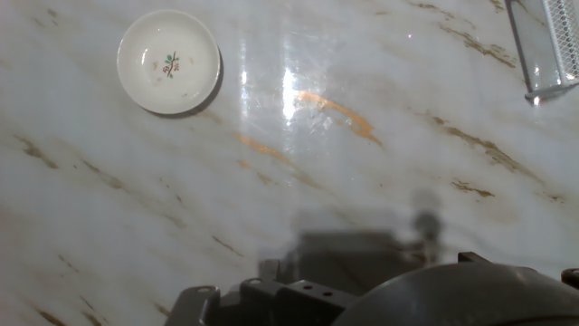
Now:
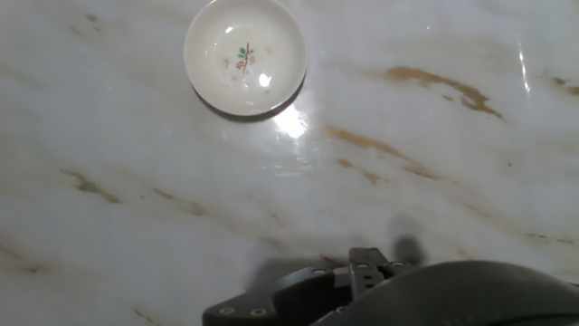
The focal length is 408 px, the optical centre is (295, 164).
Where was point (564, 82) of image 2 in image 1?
[443, 122]
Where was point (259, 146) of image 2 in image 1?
[174, 139]
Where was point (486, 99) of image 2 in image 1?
[371, 128]
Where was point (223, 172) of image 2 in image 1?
[141, 156]
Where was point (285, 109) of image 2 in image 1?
[201, 111]
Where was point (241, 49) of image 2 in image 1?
[168, 56]
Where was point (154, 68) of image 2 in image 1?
[96, 62]
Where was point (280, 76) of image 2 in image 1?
[196, 83]
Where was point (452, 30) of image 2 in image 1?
[352, 64]
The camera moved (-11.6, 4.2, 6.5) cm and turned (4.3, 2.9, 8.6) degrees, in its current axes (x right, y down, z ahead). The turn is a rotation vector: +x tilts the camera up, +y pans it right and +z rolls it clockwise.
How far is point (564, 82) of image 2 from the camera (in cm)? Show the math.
Same point in image 1: (443, 122)
Lens distortion: small
Corrected for the turn = (443, 122) rotated by (-4.3, -2.9, -8.6) degrees = (414, 133)
Shift in x = 414 - 564 = -150 px
Pixels from centre = 414 - 295 = 119 px
Depth = (focal length * move right - pixels from centre * move ahead) / shift = (408 * (-11.6) - 119 * 6.5) / (-150) = (-4732.8 - 773.5) / (-150) = -5506.3 / (-150) = 36.7 cm
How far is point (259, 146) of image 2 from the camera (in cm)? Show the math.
Same point in image 1: (174, 139)
Lens distortion: small
Corrected for the turn = (174, 139) rotated by (-4.3, -2.9, -8.6) degrees = (151, 190)
Shift in x = 151 - 259 = -108 px
Pixels from centre = 151 - 295 = -144 px
Depth = (focal length * move right - pixels from centre * move ahead) / shift = (408 * (-11.6) - (-144) * 6.5) / (-108) = (-4732.8 - (-936)) / (-108) = -3796.8 / (-108) = 35.2 cm
